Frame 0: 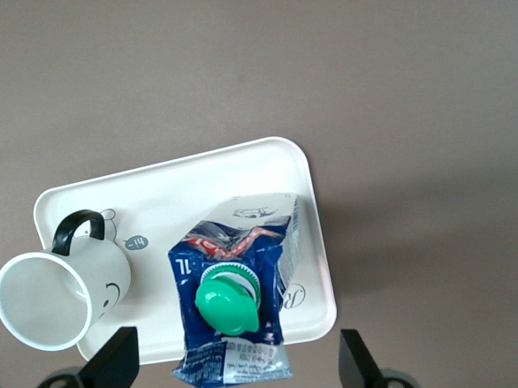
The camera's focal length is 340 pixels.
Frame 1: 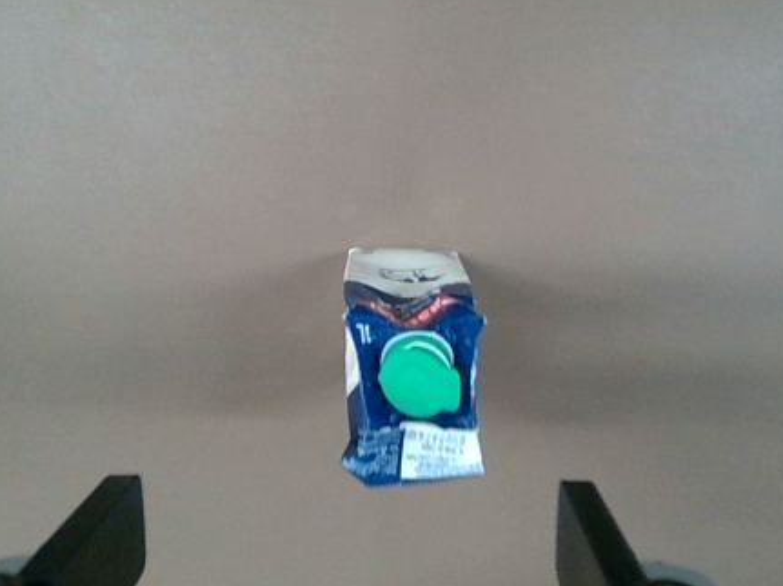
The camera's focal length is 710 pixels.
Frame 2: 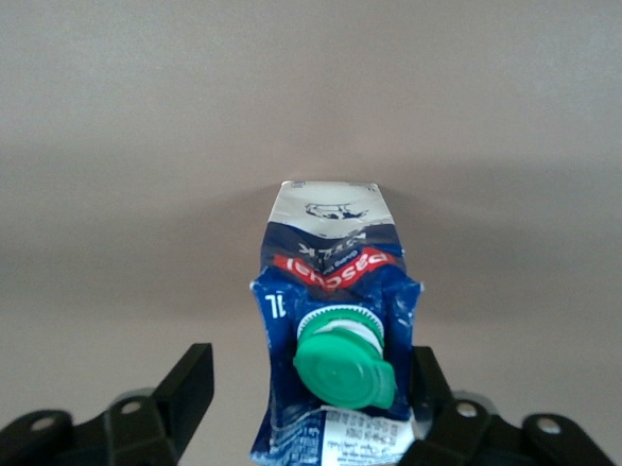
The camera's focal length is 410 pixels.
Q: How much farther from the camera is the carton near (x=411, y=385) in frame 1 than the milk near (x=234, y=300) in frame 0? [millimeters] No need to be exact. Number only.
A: 133
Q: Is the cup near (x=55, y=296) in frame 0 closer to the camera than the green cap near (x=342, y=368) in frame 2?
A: No.
